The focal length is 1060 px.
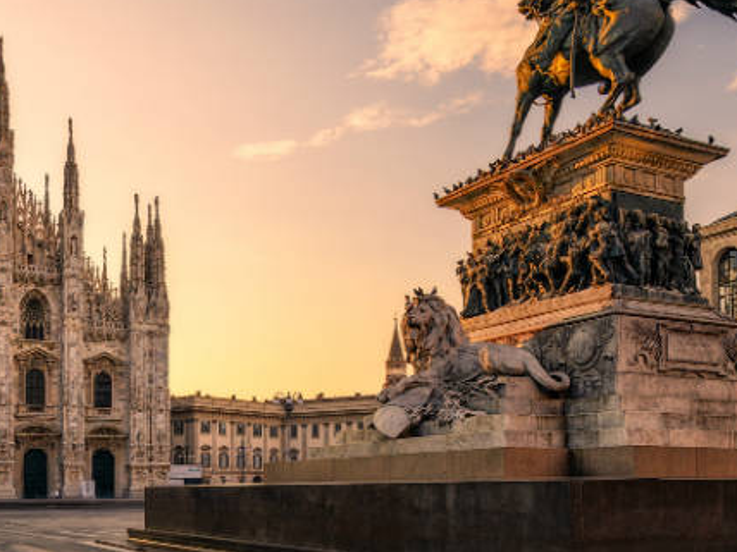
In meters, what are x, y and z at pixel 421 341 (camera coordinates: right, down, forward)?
(0.62, 0.78, 12.79)

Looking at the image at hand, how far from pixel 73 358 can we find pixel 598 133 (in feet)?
154

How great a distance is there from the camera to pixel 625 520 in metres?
8.90

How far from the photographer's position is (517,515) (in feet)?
30.2

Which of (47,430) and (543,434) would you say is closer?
(543,434)

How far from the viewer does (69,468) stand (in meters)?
55.0

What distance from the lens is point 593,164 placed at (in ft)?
43.2

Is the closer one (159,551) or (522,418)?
(522,418)

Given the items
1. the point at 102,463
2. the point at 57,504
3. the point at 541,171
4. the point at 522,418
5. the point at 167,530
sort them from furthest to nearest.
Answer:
the point at 102,463
the point at 57,504
the point at 167,530
the point at 541,171
the point at 522,418

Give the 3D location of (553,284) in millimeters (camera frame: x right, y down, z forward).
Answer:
(2235, 105, 13145)

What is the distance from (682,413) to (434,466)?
2664mm

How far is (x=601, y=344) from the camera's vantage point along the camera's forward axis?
11.8 metres

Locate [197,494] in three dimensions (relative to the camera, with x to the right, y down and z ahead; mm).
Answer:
(-2592, 3310, 15931)

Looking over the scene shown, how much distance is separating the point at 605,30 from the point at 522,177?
2.15 m

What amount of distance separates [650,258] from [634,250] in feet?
0.90

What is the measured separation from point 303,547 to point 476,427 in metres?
2.80

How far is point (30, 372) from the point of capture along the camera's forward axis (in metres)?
55.6

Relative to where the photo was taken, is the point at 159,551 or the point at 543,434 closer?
the point at 543,434

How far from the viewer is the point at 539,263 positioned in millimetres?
13559

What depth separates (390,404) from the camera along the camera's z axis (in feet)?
41.9

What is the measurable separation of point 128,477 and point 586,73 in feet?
157

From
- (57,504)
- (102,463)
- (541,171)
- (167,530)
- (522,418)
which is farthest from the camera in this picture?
(102,463)

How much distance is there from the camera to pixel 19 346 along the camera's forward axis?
180 ft
